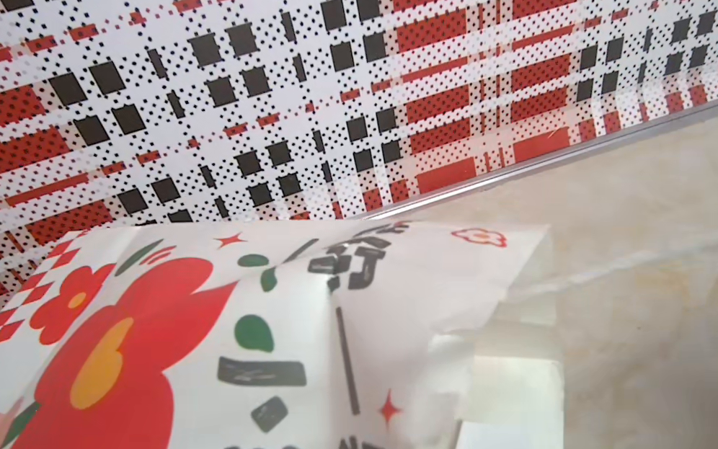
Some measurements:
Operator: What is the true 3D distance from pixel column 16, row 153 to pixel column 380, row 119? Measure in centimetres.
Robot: 31.2cm
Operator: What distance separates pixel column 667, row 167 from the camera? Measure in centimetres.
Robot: 44.2cm
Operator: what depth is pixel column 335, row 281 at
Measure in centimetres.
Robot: 13.6cm
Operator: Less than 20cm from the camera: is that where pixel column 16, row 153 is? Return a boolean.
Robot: false
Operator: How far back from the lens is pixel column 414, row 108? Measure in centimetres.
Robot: 49.4cm
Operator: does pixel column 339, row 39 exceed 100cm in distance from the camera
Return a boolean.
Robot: false
